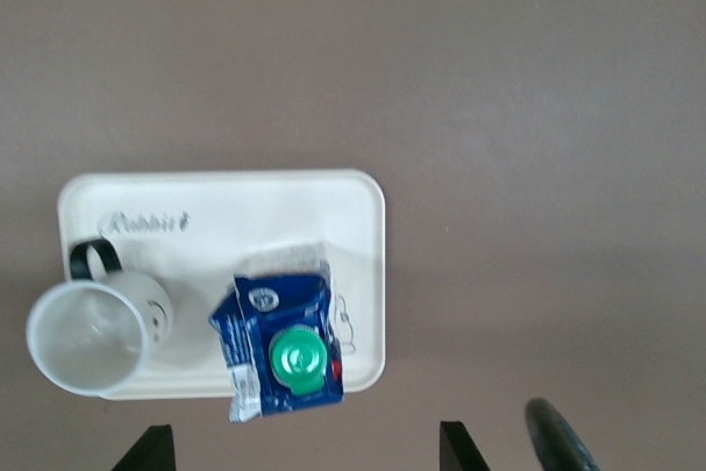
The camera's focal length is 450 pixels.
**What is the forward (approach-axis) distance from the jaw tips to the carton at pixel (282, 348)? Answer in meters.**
0.090 m.

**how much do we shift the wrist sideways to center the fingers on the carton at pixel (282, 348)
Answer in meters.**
Left 0.019 m.

